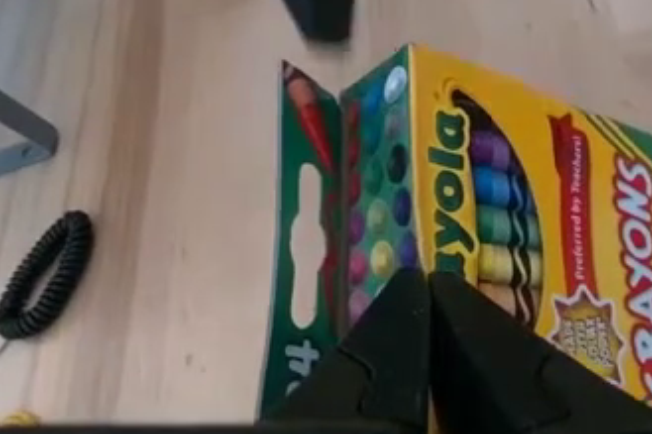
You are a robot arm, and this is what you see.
<question>What's the z-distance of the black coil from the camera? Answer in m.</question>
<answer>0.290</answer>
<question>From this vantage point, how far off is the box? Answer in m.</question>
<answer>0.122</answer>
<question>Please determine how far apart the box at [498, 187] and the black coil at [62, 246] are. Answer in m.</question>
<answer>0.236</answer>
